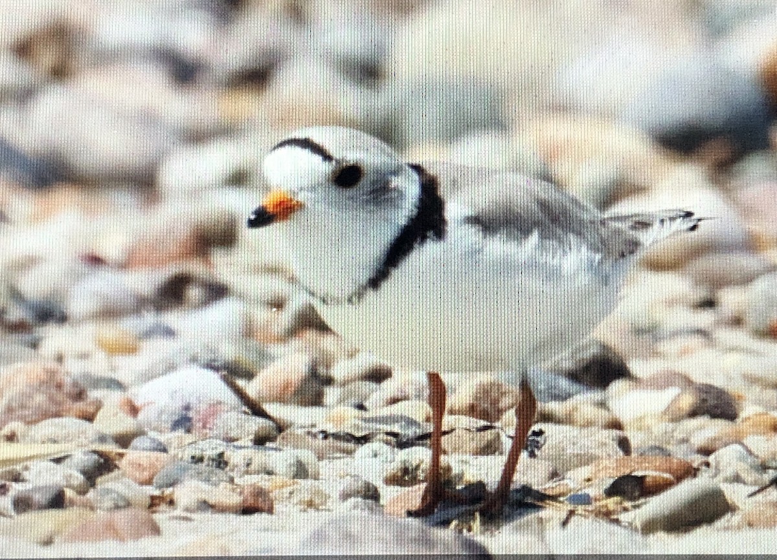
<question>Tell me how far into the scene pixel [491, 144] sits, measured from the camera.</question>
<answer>70.3 cm</answer>
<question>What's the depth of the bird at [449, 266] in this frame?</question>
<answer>52.4 cm</answer>
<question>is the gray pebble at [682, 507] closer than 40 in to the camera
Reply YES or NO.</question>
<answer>YES</answer>
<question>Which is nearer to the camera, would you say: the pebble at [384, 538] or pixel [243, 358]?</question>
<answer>the pebble at [384, 538]</answer>
